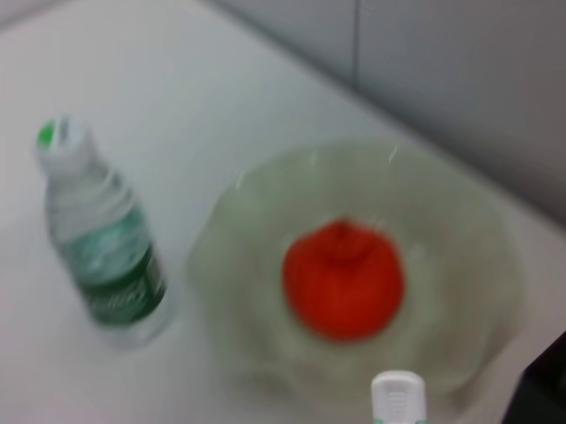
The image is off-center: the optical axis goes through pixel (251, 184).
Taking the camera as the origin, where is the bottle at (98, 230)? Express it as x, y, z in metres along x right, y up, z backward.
-0.091, -0.028, -0.364
